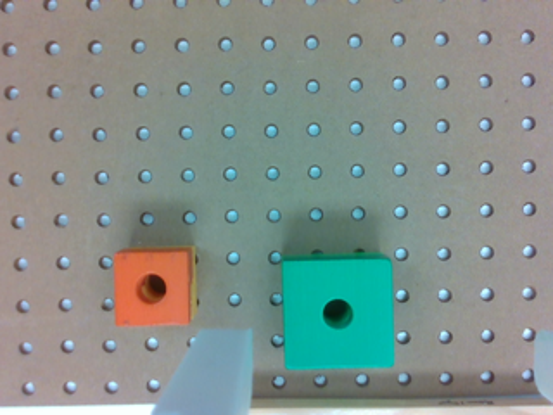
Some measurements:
Query: Depth of the surface at column 146, row 121 from the viewer? Tell me briefly.
Result: Looks like 314 mm.
Query: I need to know: is the surface at column 372, row 227 over 160 mm from the camera? Return a boolean.
Result: True
Query: distance from camera to the surface at column 451, row 227? Answer in a sentence.
Result: I'd say 317 mm.
